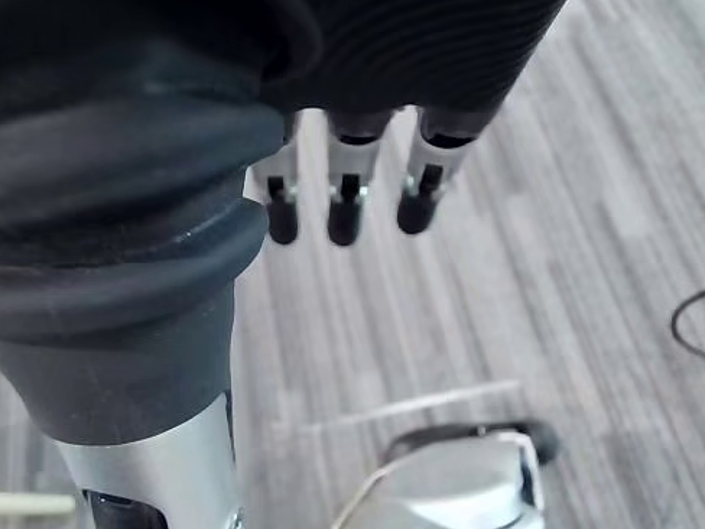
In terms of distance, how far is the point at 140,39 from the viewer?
4.6cm

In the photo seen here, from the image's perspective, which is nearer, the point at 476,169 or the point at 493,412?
the point at 493,412

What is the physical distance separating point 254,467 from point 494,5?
60.5 centimetres

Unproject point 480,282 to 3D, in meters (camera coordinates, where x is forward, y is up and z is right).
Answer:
(0.606, -0.025, 0.175)

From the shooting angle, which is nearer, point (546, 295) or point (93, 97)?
point (93, 97)

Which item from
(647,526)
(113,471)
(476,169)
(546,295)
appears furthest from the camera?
(476,169)

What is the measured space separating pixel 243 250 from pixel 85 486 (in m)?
0.049

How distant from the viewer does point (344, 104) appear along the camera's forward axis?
3.45 inches

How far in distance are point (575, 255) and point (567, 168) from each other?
13.4 centimetres

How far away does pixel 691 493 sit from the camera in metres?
0.462

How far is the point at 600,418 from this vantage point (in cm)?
51.3

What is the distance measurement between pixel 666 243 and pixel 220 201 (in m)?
0.662

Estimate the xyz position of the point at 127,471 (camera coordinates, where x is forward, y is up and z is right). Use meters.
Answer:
(0.069, -0.035, -0.037)

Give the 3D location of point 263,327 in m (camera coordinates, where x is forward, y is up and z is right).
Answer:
(0.647, -0.094, -0.133)

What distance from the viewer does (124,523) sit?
0.072 metres

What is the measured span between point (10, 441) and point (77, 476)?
0.817 m

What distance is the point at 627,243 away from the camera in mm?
586

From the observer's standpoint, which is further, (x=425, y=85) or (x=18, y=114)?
(x=425, y=85)

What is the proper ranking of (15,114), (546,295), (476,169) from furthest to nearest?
(476,169) → (546,295) → (15,114)

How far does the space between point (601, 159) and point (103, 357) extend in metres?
0.713

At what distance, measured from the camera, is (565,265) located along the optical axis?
591 mm

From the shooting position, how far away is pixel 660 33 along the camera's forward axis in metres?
0.699

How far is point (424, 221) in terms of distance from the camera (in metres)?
0.178
